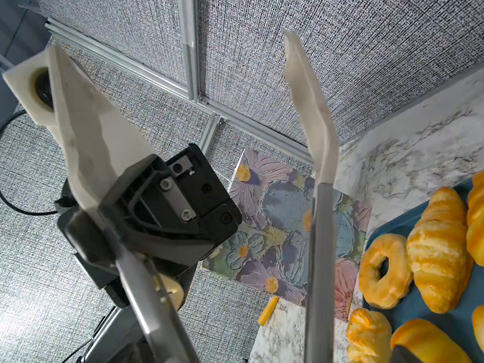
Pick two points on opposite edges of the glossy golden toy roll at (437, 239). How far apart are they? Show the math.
Actual size ~ 12.8 cm
Edges: (431, 196), (448, 310)
Apparent size = sqrt((448 - 431)**2 + (310 - 196)**2) = 115 px
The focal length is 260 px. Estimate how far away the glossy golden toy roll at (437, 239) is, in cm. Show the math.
Distance from the camera = focal length * actual size / apparent size = 260 * 12.8 / 115 = 28.9 cm
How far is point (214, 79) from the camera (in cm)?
76.3
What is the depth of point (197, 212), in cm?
16.5
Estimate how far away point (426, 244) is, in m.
0.289
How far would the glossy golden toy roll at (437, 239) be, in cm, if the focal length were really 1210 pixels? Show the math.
Distance from the camera = focal length * actual size / apparent size = 1210 * 12.8 / 115 = 134.7 cm
